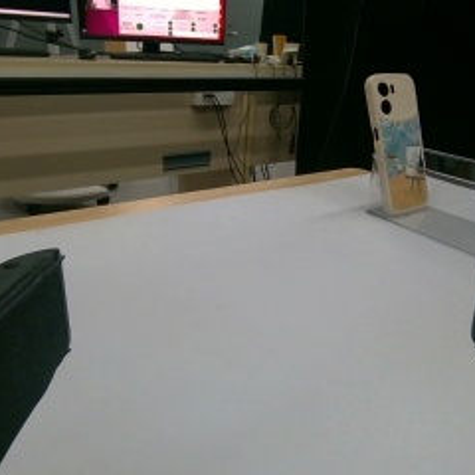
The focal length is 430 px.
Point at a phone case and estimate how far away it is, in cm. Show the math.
Position in the image: (390, 88)
Opposite edges: (388, 74), (405, 212)
Span in pixels = sqrt((405 - 388)^2 + (212 - 74)^2) = 139 px
Actual span ≈ 16.6 cm
Depth = focal length * actual span / span in pixels = 430 * 16.6 / 139 = 51.4 cm
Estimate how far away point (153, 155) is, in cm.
162.7
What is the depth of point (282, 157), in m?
1.945
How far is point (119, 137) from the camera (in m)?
1.531
